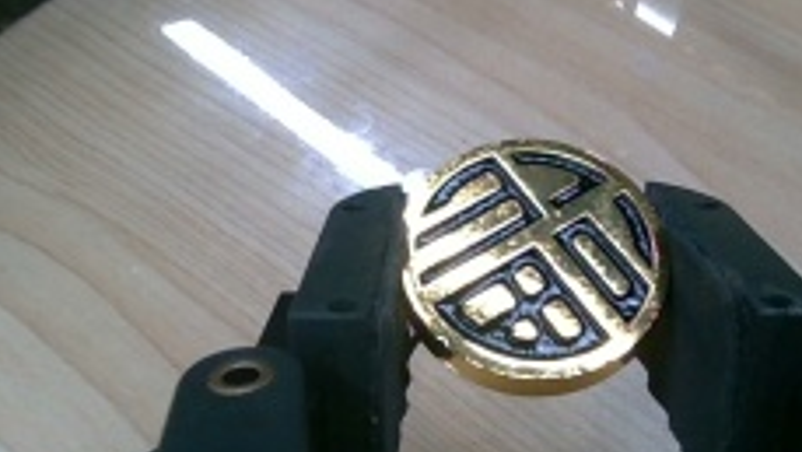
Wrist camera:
Q: gripper aperture needed for the round gold coin? Round it. Tell me briefly.
A: Width-wise, the round gold coin comes in at 3 centimeters.
Q: What is the depth value of the round gold coin? Round it. Tell me briefly.
A: The round gold coin appears at a camera distance of 8 centimeters.
